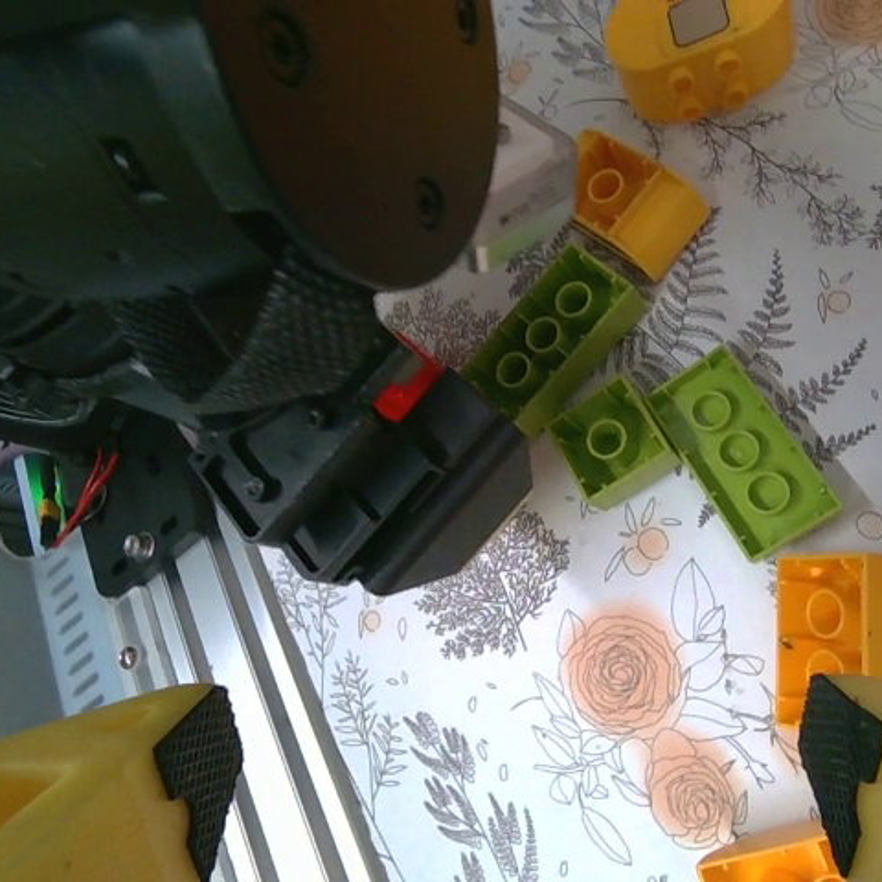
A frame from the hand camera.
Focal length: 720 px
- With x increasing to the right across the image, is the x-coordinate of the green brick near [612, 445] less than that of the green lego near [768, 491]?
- Yes
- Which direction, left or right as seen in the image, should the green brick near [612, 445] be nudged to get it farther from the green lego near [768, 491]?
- Left
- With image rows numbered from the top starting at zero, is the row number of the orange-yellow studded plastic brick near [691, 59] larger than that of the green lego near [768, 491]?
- No
